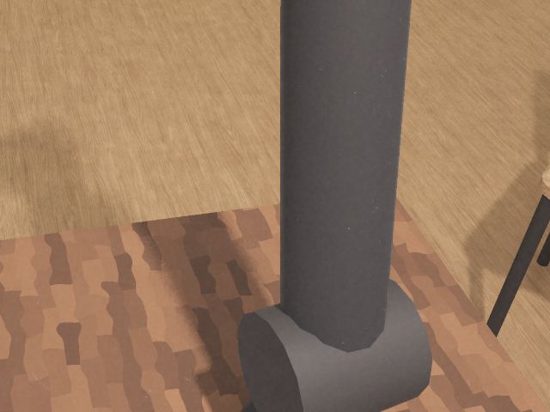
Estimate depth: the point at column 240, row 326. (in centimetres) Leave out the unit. 55.4
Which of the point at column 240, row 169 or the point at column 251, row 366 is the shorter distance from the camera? point at column 251, row 366
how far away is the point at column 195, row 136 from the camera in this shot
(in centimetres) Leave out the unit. 209.6
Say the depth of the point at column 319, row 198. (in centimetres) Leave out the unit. 45.4
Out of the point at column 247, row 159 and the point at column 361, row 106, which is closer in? point at column 361, row 106
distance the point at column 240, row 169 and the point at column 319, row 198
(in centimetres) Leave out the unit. 155.2
